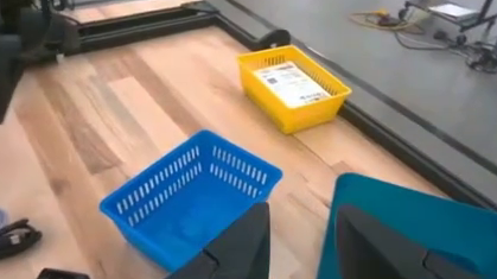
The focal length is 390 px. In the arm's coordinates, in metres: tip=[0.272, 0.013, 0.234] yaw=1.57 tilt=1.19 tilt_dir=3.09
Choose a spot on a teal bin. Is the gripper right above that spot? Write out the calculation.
Teal bin: at (444, 245)
Where the gripper would land: below the image
Gap right in the image ≈ 0.219 m
Gap up in the image ≈ 0.176 m
Image right, in the arm's axes = (cos(yaw), sin(yaw)) = (cos(1.57), sin(1.57)) = (0.001, 1.000)
Image up, in the arm's axes = (-sin(yaw), cos(yaw)) = (-1.000, 0.001)
Move = gap right · image right + gap up · image up = 0.219 · (0.001, 1.000) + 0.176 · (-1.000, 0.001) = (-0.176, 0.219) m
Target = tip + move = (0.272, 0.013) + (-0.176, 0.219) = (0.096, 0.232) m
Length of the move = √((-0.176)² + 0.219²) = 0.281 m
Lined up (within 0.02 m)? 0.281 ≥ 0.02, so no
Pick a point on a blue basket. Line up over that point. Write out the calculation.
Blue basket: at (192, 202)
Where the gripper would land: below the image
Gap right in the image ≈ -0.063 m
Gap up in the image ≈ 0.216 m
Image right, in the arm's axes = (cos(yaw), sin(yaw)) = (cos(1.57), sin(1.57)) = (0.001, 1.000)
Image up, in the arm's axes = (-sin(yaw), cos(yaw)) = (-1.000, 0.001)
Move = gap right · image right + gap up · image up = -0.063 · (0.001, 1.000) + 0.216 · (-1.000, 0.001) = (-0.216, -0.063) m
Target = tip + move = (0.272, 0.013) + (-0.216, -0.063) = (0.056, -0.050) m
Length of the move = √((-0.216)² + (-0.063)²) = 0.225 m
Lined up before the move (within 0.02 m)? 0.225 ≥ 0.02, so no
